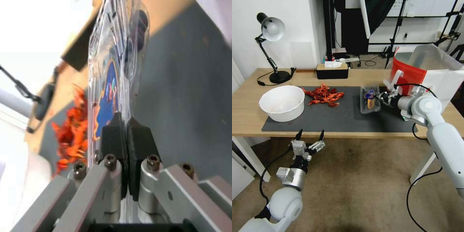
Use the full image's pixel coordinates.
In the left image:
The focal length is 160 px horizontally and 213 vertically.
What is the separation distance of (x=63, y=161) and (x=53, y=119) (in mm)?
231

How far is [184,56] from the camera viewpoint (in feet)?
0.88

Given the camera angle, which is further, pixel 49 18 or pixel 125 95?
pixel 49 18

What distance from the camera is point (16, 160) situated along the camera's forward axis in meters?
0.52

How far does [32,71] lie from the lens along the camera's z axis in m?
0.84

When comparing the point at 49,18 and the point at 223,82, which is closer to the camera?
the point at 223,82

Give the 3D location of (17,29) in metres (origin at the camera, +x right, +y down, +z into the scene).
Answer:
(-0.429, -0.284, 0.663)

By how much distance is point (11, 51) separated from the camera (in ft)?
2.46

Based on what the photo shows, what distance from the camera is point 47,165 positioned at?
1.599ft

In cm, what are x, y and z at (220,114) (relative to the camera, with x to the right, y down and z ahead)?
(13.2, -0.2, 20.3)

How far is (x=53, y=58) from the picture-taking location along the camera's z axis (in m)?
0.77

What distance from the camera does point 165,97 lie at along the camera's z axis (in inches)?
10.58

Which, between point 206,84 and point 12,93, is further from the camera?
point 12,93

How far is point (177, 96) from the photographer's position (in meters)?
0.25

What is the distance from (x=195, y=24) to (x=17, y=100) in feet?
3.62

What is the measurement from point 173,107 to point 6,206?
572 millimetres

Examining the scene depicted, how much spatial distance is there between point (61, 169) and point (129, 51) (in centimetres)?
36.1

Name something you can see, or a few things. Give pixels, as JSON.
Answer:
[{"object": "container", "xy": [121, 48]}]
